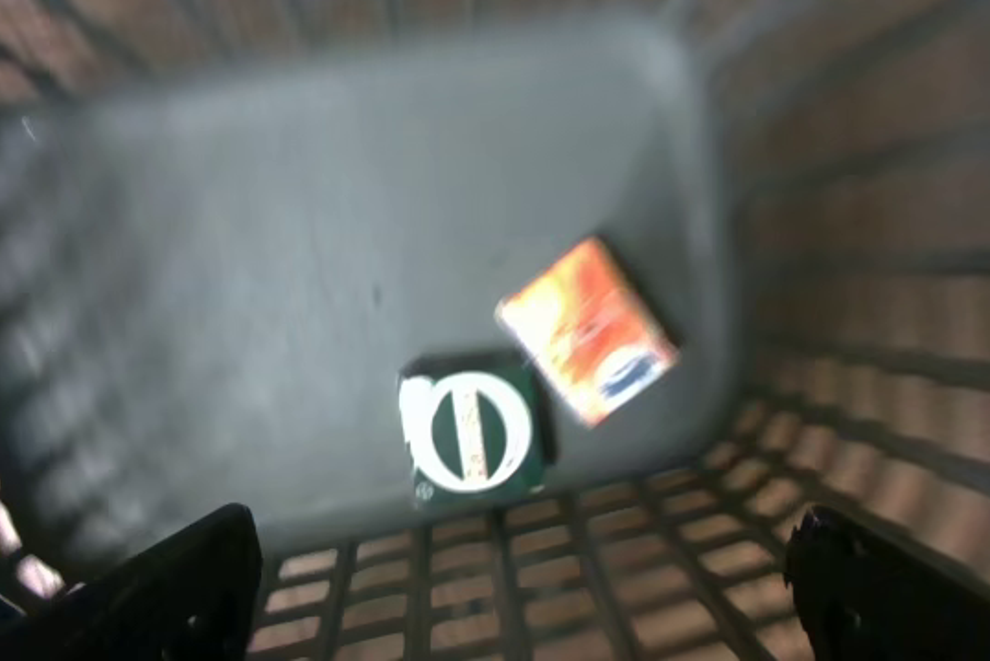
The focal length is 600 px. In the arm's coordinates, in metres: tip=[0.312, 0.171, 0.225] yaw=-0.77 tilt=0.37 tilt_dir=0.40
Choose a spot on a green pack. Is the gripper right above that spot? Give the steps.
Green pack: pixel (471, 431)
Where the gripper would land: (461, 349)
Error right in the picture ≈ 0.004 m
Error up in the picture ≈ -0.038 m
Picture right, in the arm's axes = (cos(yaw), sin(yaw)) = (cos(-0.77), sin(-0.77)) = (0.718, -0.696)
Picture up, in the arm's axes = (-sin(yaw), cos(yaw)) = (0.696, 0.718)
Move = error right × picture right + error up × picture up = 0.004 × (0.718, -0.696) + (-0.038) × (0.696, 0.718) = (-0.024, -0.030) m
New position = tip + move = (0.312, 0.171) + (-0.024, -0.030) = (0.288, 0.141) m
Distance to move = √((-0.024)² + (-0.030)²) = 0.038 m
Lined up (within 0.02 m)? 0.038 ≥ 0.02, so no
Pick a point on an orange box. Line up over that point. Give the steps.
Orange box: pixel (589, 330)
Where the gripper would land: (461, 349)
Error right in the picture ≈ 0.063 m
Error up in the picture ≈ 0.011 m
Picture right, in the arm's axes = (cos(yaw), sin(yaw)) = (cos(-0.77), sin(-0.77)) = (0.718, -0.696)
Picture up, in the arm's axes = (-sin(yaw), cos(yaw)) = (0.696, 0.718)
Move = error right × picture right + error up × picture up = 0.063 × (0.718, -0.696) + 0.011 × (0.696, 0.718) = (0.053, -0.036) m
New position = tip + move = (0.312, 0.171) + (0.053, -0.036) = (0.365, 0.135) m
Distance to move = √(0.053² + (-0.036)²) = 0.064 m
Lined up to begin with (within 0.02 m)? 0.064 ≥ 0.02, so no
